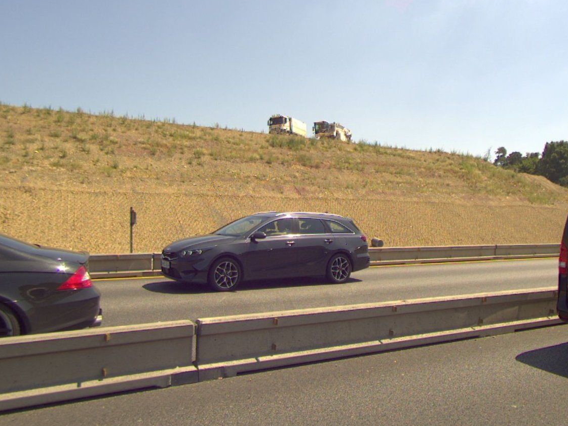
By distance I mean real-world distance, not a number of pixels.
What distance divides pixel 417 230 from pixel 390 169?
65.7ft

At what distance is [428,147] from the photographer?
78121 mm

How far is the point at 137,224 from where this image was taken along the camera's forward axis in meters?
34.5

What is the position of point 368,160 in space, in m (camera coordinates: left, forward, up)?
(-11.06, 65.22, 6.55)

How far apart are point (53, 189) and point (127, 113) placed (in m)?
21.8

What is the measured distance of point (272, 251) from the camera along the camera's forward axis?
32.0 feet

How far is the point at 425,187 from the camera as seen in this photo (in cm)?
5710

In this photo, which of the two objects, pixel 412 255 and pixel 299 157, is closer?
pixel 412 255

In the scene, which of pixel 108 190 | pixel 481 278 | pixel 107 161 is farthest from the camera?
pixel 107 161

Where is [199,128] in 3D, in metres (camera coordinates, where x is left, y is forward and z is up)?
(9.69, 57.55, 9.34)

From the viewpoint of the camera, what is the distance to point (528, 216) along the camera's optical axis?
193ft

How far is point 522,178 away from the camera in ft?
257

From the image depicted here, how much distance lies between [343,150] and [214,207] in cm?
3040

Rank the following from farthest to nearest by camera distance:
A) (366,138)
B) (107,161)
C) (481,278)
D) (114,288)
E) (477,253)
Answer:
1. (366,138)
2. (107,161)
3. (477,253)
4. (481,278)
5. (114,288)

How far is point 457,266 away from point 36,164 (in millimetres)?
37644

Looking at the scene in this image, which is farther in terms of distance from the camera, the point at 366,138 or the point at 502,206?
the point at 366,138

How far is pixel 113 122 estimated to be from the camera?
52099mm

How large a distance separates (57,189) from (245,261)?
29.8 meters

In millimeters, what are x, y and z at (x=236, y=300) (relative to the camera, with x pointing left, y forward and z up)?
(772, 8083, -1360)

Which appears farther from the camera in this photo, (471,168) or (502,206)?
(471,168)

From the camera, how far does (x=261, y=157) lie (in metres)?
55.8

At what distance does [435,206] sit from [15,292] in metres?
52.0

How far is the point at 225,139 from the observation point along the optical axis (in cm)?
5706
